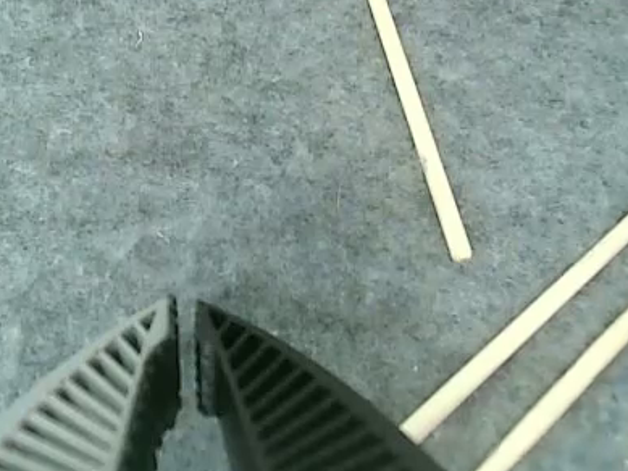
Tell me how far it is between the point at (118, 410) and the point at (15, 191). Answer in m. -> 0.081 m
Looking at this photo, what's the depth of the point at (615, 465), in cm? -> 18.1 cm, roughly.
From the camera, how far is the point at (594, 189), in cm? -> Looks like 20.3 cm.
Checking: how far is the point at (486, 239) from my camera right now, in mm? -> Depth: 189 mm.
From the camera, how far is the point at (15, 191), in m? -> Maybe 0.164 m.
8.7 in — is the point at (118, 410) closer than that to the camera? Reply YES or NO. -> YES
